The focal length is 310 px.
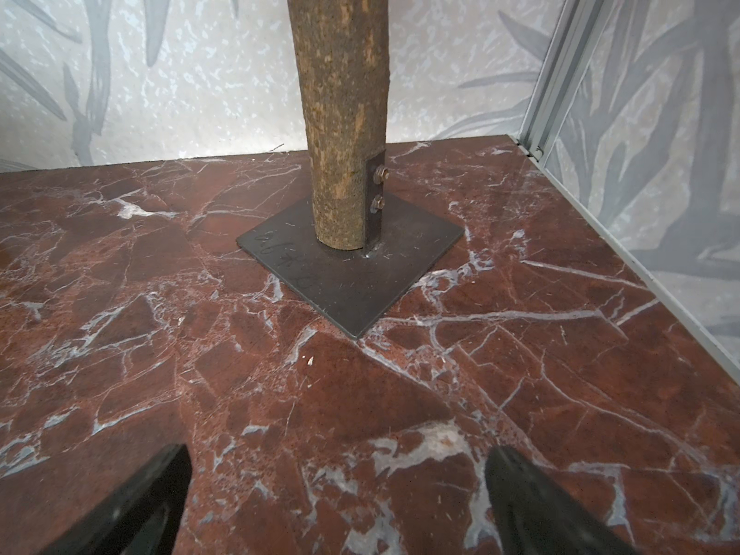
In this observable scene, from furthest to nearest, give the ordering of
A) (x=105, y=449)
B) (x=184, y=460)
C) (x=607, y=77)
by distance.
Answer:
(x=607, y=77)
(x=105, y=449)
(x=184, y=460)

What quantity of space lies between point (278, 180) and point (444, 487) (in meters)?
0.301

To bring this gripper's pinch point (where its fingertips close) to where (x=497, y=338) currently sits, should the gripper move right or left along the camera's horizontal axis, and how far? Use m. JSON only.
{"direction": "right", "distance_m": 0.093}

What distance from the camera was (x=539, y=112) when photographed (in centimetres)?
42.3

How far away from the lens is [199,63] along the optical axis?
1.128 ft

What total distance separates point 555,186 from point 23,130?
63.4cm

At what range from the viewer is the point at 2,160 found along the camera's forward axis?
366 millimetres

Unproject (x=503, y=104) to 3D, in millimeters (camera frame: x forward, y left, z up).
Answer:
(432, -171, 211)

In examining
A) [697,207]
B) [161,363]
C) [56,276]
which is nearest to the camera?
[161,363]

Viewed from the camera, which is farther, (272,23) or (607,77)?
(607,77)

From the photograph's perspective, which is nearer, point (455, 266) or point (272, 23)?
point (455, 266)

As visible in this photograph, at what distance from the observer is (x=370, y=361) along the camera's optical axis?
20.2cm

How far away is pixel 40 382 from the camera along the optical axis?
17.9cm

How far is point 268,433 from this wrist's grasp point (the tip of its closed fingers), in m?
0.094

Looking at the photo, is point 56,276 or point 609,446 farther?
point 56,276

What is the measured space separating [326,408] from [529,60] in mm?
443

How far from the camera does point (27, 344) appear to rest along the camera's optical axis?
196 millimetres

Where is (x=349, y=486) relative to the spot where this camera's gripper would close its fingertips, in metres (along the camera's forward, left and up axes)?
(0.062, 0.001, -0.047)

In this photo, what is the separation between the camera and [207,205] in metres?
0.307

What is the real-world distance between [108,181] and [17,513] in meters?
0.320

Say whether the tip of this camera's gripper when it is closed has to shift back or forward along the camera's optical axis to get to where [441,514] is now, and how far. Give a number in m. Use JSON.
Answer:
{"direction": "forward", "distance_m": 0.058}

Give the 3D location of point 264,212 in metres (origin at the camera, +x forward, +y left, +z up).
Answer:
(0.301, 0.106, 0.060)

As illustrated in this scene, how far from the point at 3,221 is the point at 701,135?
2.128 feet

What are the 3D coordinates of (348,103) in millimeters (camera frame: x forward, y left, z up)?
(177, 14, 92)

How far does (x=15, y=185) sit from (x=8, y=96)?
0.100 metres

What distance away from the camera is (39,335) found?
201 millimetres

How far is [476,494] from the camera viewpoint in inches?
6.25
